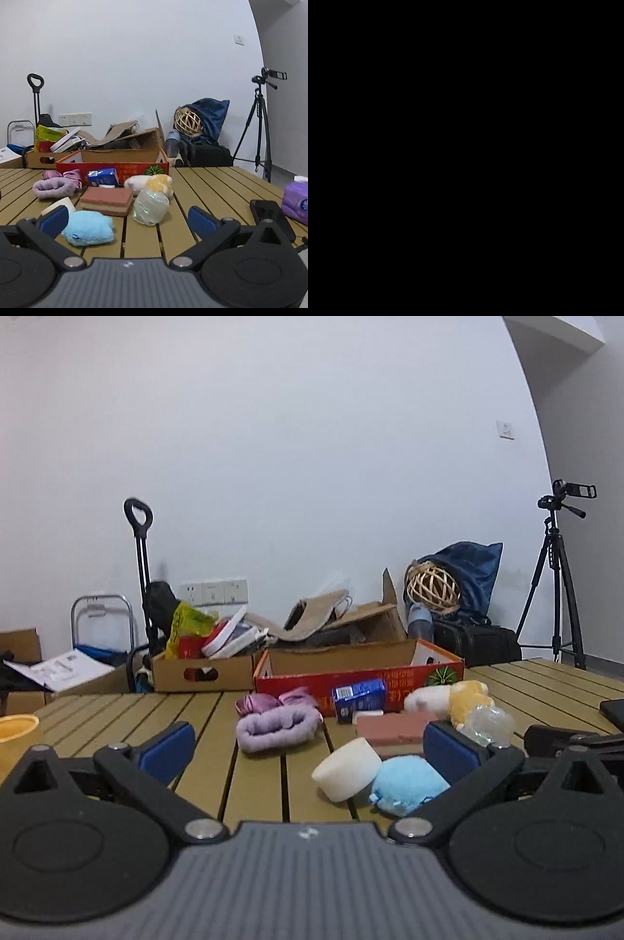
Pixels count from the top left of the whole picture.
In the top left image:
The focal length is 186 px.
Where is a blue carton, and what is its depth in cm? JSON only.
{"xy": [102, 177], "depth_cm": 47.6}
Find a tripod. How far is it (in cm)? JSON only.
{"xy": [259, 123], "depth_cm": 93.7}
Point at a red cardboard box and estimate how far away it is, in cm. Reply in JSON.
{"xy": [114, 164], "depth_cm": 50.9}
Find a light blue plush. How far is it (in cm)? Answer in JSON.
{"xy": [90, 228], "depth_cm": 26.1}
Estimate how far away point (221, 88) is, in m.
1.162
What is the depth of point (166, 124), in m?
1.254
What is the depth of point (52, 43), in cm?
115.0
